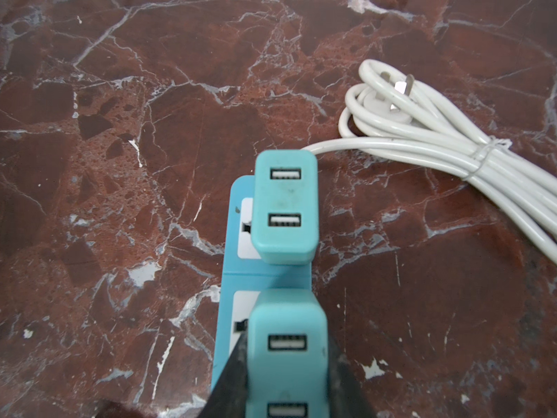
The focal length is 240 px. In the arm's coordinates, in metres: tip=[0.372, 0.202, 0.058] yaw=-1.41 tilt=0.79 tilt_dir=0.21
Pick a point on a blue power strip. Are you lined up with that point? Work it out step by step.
Blue power strip: at (242, 285)
Where the gripper would land if lowered vertically: (285, 345)
Offset right in the picture ≈ -0.022 m
Offset up in the picture ≈ 0.022 m
Picture right, in the arm's axes = (cos(yaw), sin(yaw)) = (cos(-1.41), sin(-1.41)) = (0.160, -0.987)
Picture up, in the arm's axes = (-sin(yaw), cos(yaw)) = (0.987, 0.160)
Move = offset right × picture right + offset up × picture up = -0.022 × (0.160, -0.987) + 0.022 × (0.987, 0.160) = (0.018, 0.025) m
Target = tip + move = (0.372, 0.202) + (0.018, 0.025) = (0.390, 0.227) m
Distance to move = √(0.018² + 0.025²) = 0.031 m
Lined up (within 0.02 m)? 0.031 ≥ 0.02, so no
